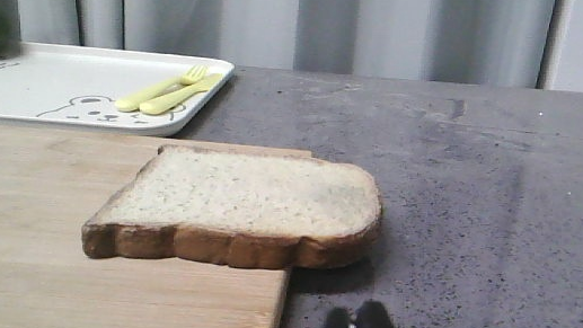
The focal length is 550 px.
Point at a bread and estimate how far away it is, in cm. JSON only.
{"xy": [232, 209], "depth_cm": 28.4}
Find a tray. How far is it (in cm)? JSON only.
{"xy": [64, 85], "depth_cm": 57.0}
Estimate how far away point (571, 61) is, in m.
0.717
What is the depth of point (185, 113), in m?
0.475
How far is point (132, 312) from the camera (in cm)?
22.8
